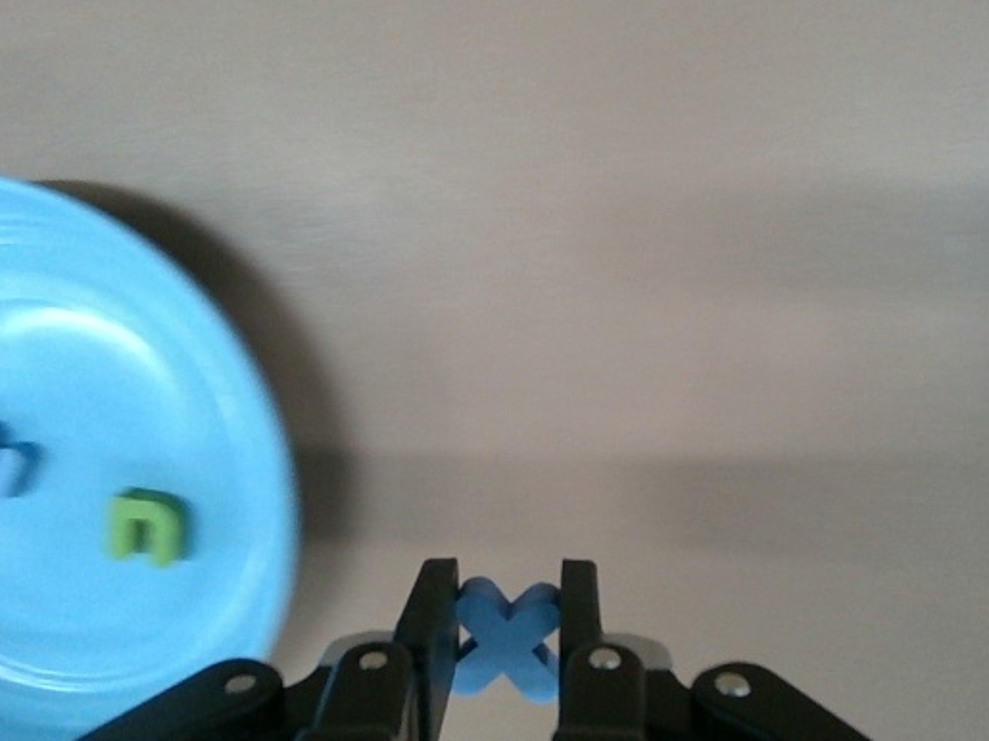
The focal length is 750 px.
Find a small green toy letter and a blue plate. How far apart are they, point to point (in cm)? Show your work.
Small green toy letter: pixel (148, 519), depth ≈ 24.3 cm
Blue plate: pixel (75, 340), depth ≈ 24.4 cm
Difference in the image plane ≈ 6.4 cm
Depth difference = 24.4 − 24.3 = 0.1 cm
Total distance = √(difference in the image plane² + depth difference²) = √(6.4² + 0.1²) = 6.4 cm
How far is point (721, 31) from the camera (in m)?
0.213
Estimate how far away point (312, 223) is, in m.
0.234
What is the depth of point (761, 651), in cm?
24.5
